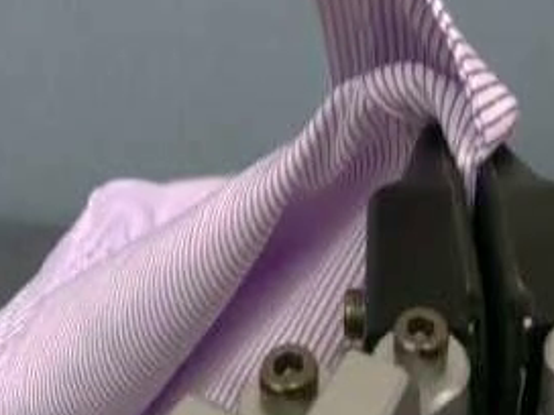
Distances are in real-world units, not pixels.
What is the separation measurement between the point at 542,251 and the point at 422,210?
21mm

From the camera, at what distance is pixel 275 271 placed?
0.16m

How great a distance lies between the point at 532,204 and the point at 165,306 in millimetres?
89

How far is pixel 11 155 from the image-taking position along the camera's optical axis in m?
0.58

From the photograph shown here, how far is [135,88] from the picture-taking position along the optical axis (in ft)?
1.86

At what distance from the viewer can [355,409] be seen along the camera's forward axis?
0.07 meters

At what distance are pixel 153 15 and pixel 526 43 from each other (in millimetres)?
330

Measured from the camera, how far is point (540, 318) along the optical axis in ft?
0.29

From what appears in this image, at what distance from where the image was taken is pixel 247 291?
165 millimetres

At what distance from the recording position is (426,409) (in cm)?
8.3

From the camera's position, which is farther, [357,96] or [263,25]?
[263,25]

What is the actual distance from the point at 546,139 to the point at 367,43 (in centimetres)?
55.1

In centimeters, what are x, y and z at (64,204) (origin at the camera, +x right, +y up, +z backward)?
(-17.7, 0.2, -60.1)

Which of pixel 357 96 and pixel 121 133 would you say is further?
pixel 121 133

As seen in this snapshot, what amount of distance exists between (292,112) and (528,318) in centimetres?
50.5

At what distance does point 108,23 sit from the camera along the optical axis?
1.779 feet

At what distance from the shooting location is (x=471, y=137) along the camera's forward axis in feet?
0.40

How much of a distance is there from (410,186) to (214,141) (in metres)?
0.48

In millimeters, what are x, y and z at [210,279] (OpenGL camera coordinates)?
(-14, -12, -158)

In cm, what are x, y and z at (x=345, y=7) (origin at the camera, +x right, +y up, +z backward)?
(1.5, 3.3, -14.2)
